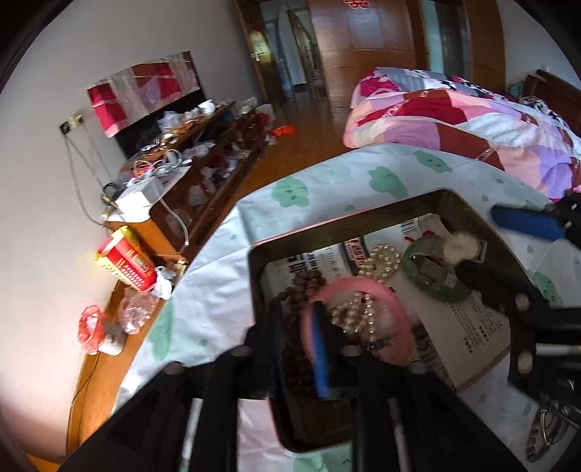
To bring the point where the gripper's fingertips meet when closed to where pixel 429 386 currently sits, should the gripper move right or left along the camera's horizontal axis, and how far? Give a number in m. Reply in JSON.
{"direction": "right", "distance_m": 0.046}

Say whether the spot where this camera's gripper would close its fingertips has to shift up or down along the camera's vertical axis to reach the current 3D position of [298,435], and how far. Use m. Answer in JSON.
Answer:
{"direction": "down", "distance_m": 0.083}

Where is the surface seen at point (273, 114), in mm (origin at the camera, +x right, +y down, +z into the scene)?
(-261, -1875, 2686)

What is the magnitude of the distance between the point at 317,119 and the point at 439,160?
2.441m

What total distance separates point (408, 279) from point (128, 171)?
4.776 feet

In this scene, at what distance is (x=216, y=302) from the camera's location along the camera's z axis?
0.617 ft

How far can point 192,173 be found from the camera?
1.058m

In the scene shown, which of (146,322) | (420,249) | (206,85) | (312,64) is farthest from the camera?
(312,64)

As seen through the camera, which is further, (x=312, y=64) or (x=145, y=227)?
(x=312, y=64)

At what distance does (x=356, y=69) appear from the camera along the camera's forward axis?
2.018m

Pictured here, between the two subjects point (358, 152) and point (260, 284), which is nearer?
point (260, 284)

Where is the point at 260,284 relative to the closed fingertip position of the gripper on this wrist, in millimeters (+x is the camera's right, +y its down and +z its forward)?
(-27, -6, 54)

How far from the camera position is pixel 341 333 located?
89 millimetres

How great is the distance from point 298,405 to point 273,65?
3894 millimetres

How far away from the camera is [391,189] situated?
0.243 meters

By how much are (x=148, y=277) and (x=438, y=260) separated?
123.7 centimetres

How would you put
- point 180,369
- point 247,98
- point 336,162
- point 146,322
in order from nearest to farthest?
point 180,369 < point 336,162 < point 146,322 < point 247,98

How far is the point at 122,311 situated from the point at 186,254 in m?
0.467

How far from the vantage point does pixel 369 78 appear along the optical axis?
1187 mm

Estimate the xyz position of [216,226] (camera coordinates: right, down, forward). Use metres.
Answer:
(-0.441, -0.141, 1.247)

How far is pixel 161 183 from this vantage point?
83.4 cm

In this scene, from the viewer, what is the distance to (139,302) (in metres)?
0.899

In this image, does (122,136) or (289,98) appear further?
(289,98)

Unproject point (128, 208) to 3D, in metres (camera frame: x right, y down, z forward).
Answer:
(-0.759, -0.191, 0.816)

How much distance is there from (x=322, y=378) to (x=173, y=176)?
1.117 meters

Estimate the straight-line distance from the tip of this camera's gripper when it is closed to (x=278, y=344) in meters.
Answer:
0.045

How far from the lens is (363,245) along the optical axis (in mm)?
197
